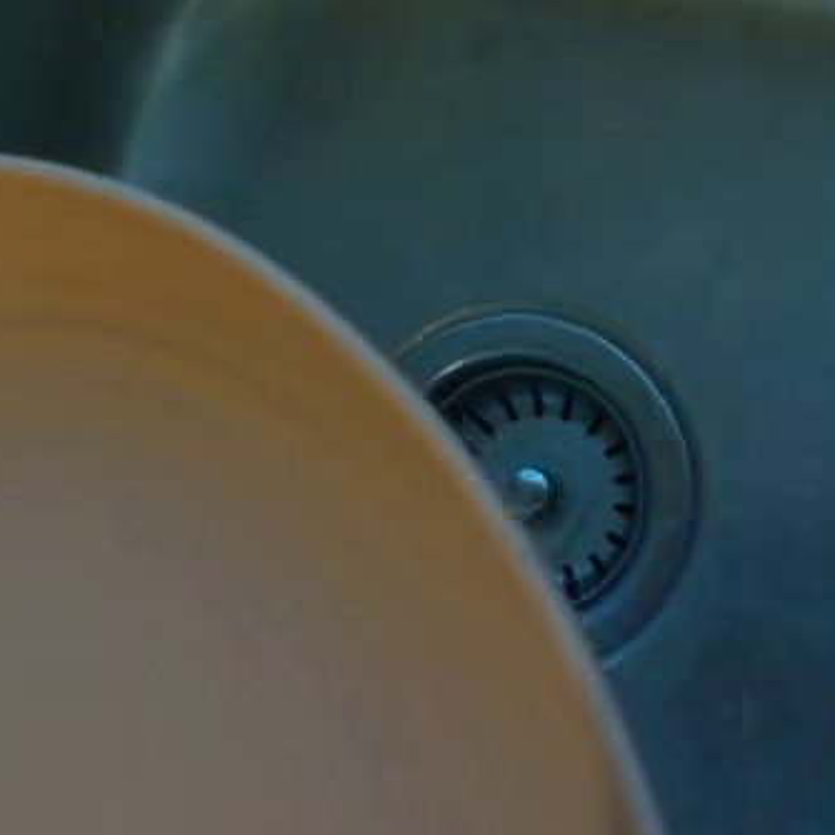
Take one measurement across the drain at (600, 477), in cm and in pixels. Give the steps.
Physical size ≈ 10.4 cm
Edge pixels: (488, 313), (671, 582)
Size in pixels = √((671 - 488)² + (582 - 313)²) = 325 px
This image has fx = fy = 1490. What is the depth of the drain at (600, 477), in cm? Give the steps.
Distance = focal length × physical size / size in pixels = 1490 × 10.4 / 325 = 47.7 cm
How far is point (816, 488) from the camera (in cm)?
44.6
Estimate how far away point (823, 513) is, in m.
0.444
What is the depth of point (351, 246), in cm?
53.0
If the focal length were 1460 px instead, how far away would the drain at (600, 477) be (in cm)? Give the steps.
Distance = focal length × physical size / size in pixels = 1460 × 10.4 / 325 = 46.7 cm
